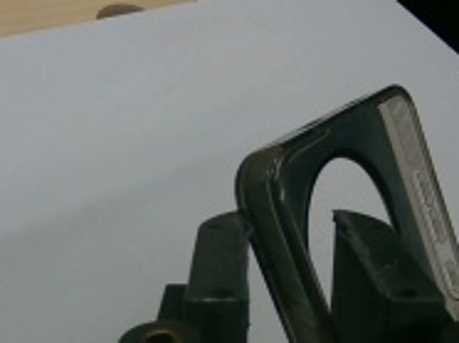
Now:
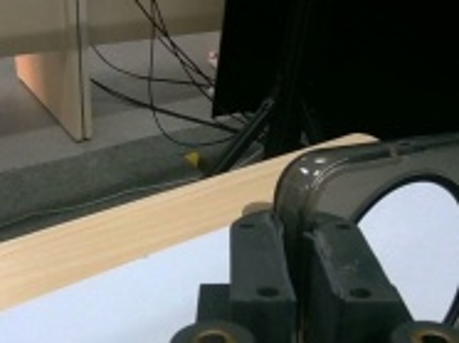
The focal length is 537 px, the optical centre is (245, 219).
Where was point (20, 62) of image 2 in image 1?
out of view
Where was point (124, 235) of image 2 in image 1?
out of view
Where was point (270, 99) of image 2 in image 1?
out of view
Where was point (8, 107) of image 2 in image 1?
out of view
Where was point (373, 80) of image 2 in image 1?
out of view
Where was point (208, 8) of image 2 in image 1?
out of view
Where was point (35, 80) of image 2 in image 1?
out of view
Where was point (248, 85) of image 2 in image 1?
out of view
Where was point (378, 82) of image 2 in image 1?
out of view
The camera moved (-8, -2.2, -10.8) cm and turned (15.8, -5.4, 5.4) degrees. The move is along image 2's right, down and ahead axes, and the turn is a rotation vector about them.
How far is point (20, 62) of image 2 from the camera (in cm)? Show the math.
Same point in image 1: out of view, so can't triangulate
Depth by eye ≈ 203.8 cm
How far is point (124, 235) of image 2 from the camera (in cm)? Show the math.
Same point in image 1: out of view, so can't triangulate
Depth by eye ≈ 50.8 cm
